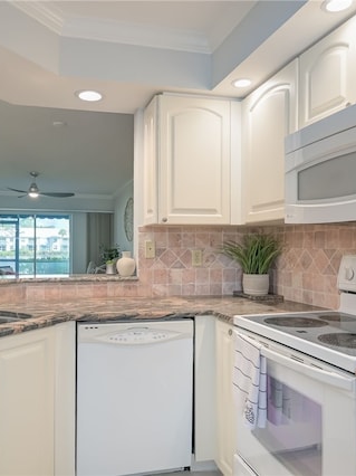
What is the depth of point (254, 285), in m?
2.52
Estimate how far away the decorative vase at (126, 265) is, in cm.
269.3
